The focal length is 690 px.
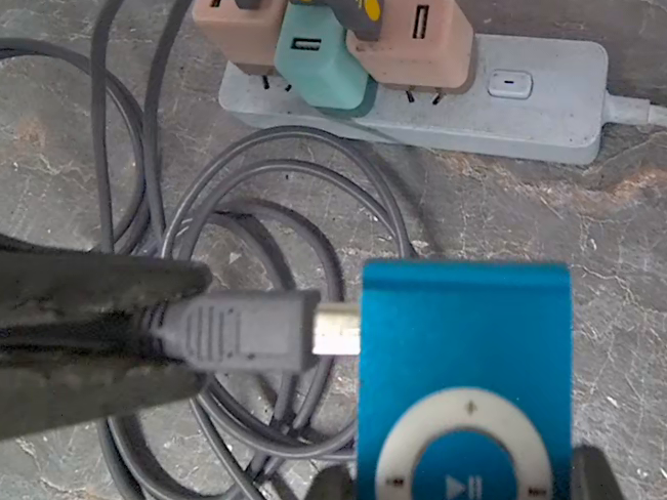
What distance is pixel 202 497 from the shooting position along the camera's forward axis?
31.6 centimetres

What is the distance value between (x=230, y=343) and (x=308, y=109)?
21.3 centimetres

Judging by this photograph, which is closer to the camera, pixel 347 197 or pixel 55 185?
pixel 347 197

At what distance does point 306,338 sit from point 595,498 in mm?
42

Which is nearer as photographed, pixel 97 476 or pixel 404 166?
pixel 404 166

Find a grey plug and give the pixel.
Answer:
(236, 332)

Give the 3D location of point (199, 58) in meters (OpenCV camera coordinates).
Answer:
(-0.069, -0.096, 0.369)

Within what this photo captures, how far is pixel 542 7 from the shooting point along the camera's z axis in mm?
299

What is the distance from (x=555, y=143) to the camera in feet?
0.85

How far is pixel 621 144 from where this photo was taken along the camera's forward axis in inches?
10.80

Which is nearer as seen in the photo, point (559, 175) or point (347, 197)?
point (559, 175)

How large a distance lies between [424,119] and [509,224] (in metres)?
0.06

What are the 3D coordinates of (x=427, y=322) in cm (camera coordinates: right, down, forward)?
(1.3, 0.8, 9.2)

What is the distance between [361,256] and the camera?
0.31 metres

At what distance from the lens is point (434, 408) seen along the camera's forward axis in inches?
3.63

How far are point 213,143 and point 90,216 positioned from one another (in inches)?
2.84

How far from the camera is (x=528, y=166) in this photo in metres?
0.29

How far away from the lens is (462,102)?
0.907ft
